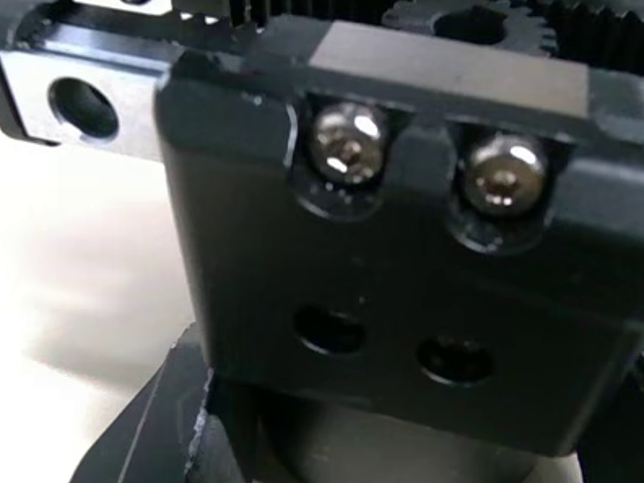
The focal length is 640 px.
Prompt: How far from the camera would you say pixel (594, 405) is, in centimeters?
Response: ~5.7 cm

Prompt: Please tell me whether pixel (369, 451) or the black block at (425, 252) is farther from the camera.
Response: pixel (369, 451)

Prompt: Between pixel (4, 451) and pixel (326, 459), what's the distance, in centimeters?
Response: ~4.9 cm

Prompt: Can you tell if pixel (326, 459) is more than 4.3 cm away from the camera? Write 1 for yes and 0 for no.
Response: 1

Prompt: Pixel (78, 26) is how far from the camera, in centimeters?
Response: ~6.5 cm

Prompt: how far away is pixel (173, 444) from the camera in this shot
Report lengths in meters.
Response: ~0.062 m

